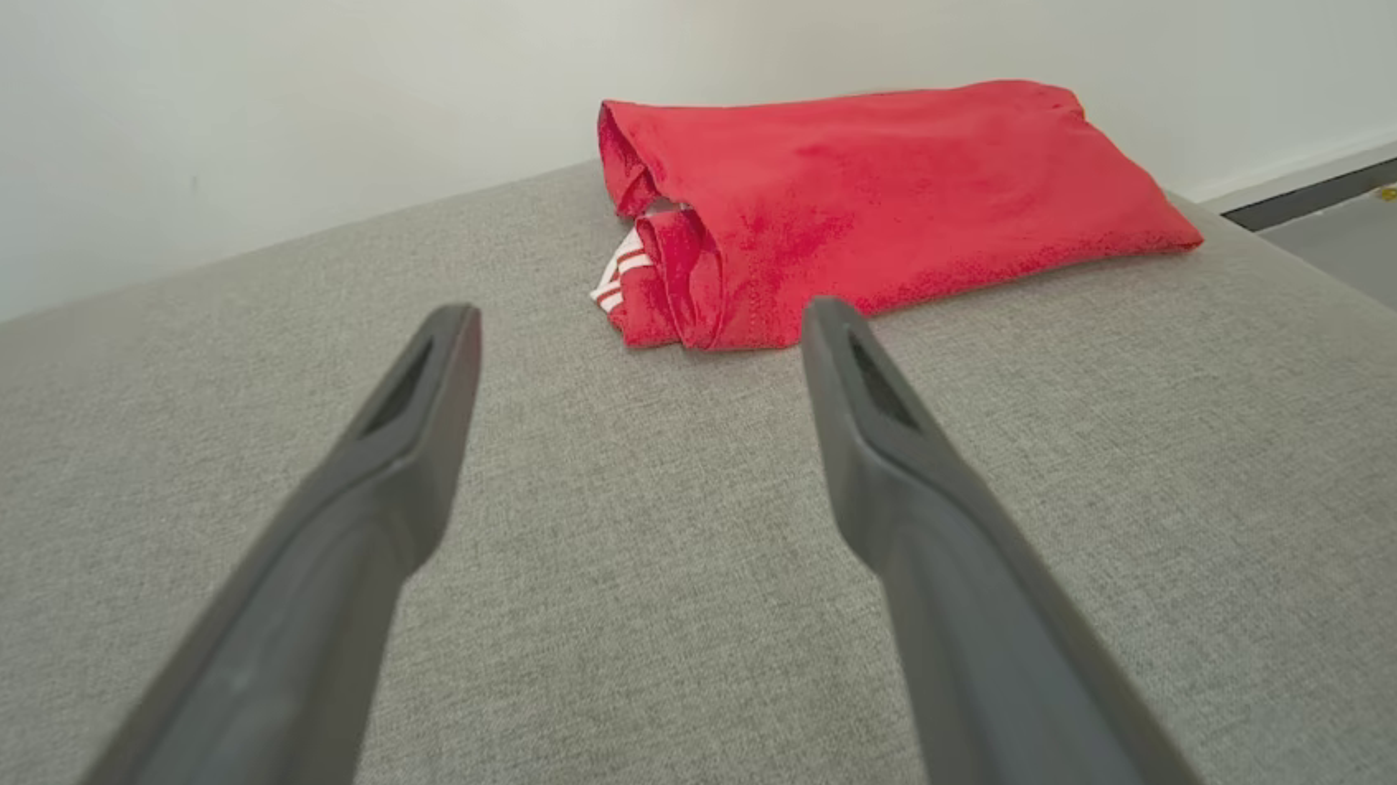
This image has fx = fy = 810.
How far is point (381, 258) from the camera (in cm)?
38.2
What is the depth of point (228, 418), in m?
0.285
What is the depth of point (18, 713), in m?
0.197
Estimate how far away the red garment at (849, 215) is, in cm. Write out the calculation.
True size: about 20.2 cm
Endpoints: (636, 227), (1167, 199)
Size in pixels = sqrt((1167 - 636)^2 + (227 - 199)^2) = 532 px
Depth = focal length * true size / size in pixels = 810 * 20.2 / 532 = 30.8 cm
